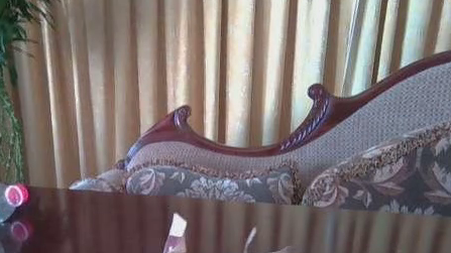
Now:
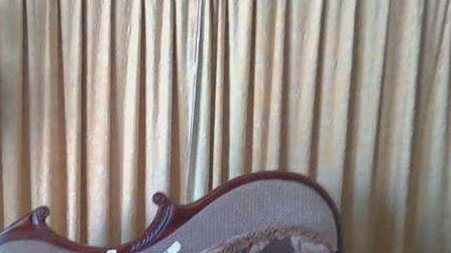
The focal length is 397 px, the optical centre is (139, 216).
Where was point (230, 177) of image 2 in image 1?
[405, 63]
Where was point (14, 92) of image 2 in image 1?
out of view
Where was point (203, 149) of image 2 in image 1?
[369, 32]
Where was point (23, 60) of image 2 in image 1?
out of view
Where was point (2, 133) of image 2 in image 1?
[138, 33]
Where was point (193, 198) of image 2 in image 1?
[351, 92]
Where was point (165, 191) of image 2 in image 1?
[317, 86]
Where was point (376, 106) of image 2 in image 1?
out of view
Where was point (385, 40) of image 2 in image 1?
out of view
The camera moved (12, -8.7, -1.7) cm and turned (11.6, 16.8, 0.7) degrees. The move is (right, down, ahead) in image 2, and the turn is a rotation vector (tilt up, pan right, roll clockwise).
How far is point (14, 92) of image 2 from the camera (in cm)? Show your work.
In image 1: out of view, so can't triangulate
Depth: about 237.1 cm
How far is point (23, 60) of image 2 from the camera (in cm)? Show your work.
In image 1: out of view, so can't triangulate
Depth: about 234.3 cm
